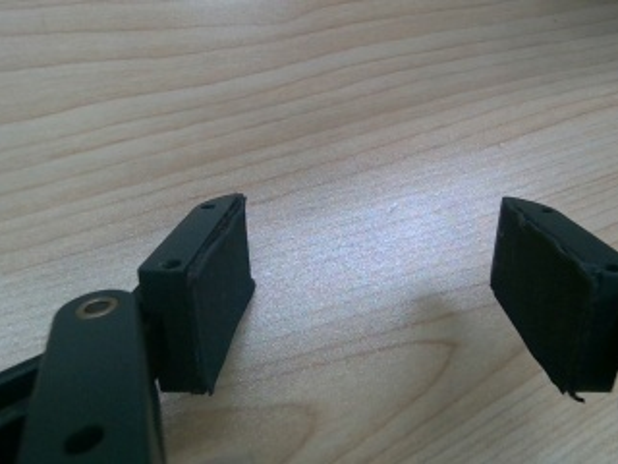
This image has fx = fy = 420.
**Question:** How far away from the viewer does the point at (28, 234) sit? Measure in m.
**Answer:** It's roughly 0.108m from the lens.

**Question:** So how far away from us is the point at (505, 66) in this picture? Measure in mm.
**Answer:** It's roughly 157mm from the lens.

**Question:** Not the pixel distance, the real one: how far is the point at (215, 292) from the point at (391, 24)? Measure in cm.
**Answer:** Best guess: 13.1cm.

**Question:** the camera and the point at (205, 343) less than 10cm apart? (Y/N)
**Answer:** Y

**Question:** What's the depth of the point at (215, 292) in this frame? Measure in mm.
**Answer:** It's about 77mm away.

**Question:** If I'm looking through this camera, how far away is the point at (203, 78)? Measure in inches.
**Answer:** Estimated at 5.3in.

